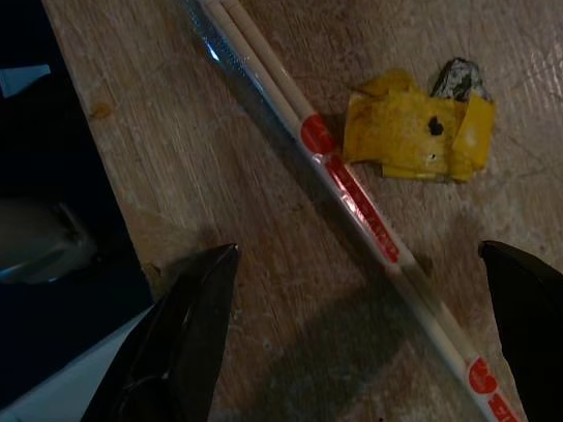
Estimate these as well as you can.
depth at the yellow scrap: 0.114 m
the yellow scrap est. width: 0.023 m
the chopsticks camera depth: 0.113 m
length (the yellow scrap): 0.041 m
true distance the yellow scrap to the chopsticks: 0.026 m
